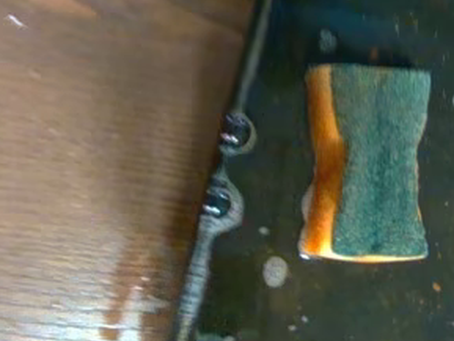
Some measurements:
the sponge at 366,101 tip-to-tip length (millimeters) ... 89
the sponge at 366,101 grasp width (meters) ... 0.05
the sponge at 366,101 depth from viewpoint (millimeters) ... 232
